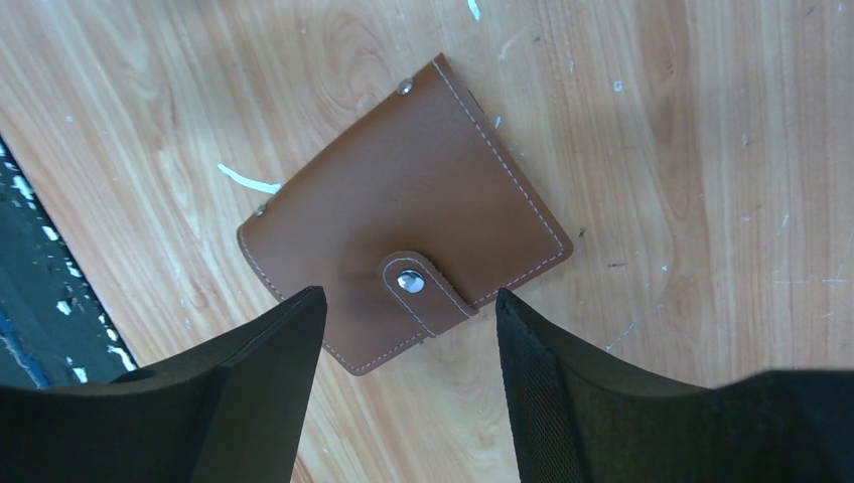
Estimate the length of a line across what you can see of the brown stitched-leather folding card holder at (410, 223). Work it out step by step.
Real size ≈ 8.0 cm
Edges: (334, 141), (458, 323)
Apparent size = √((458 - 334)² + (323 - 141)²) = 220 px
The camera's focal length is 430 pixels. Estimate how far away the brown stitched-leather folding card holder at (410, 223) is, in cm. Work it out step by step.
Distance = focal length · real size / apparent size = 430 · 8.0 / 220 = 15.6 cm
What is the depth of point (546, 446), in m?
0.083
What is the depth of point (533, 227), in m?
0.146
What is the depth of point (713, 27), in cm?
13.1
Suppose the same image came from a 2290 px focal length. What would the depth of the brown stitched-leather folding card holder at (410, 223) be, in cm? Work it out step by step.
Distance = focal length · real size / apparent size = 2290 · 8.0 / 220 = 83.3 cm
